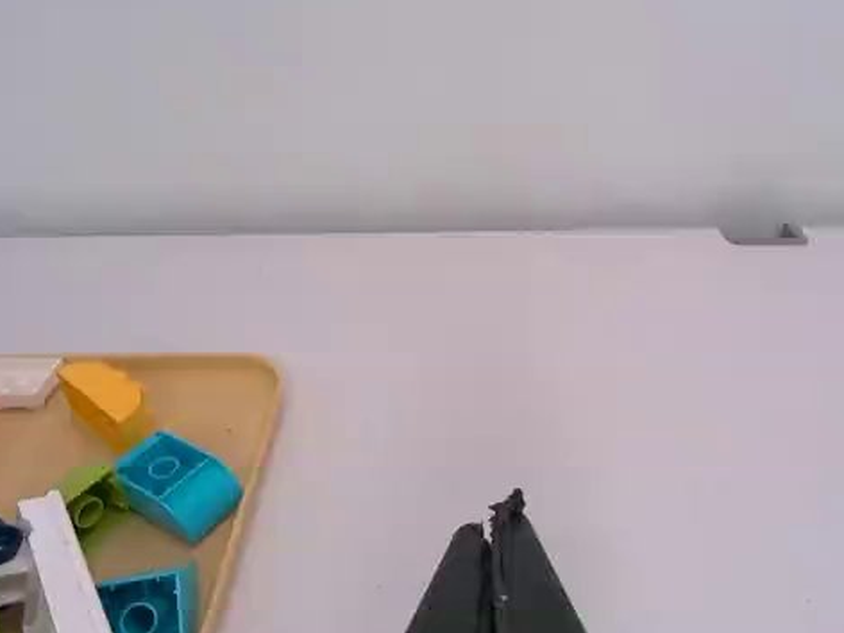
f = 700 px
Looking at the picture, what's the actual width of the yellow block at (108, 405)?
The yellow block at (108, 405): about 35 millimetres.

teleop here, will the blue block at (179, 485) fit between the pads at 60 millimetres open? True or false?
True

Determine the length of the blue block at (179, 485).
I'd guess 59 millimetres.

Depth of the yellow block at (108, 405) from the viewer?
Looks like 339 millimetres.

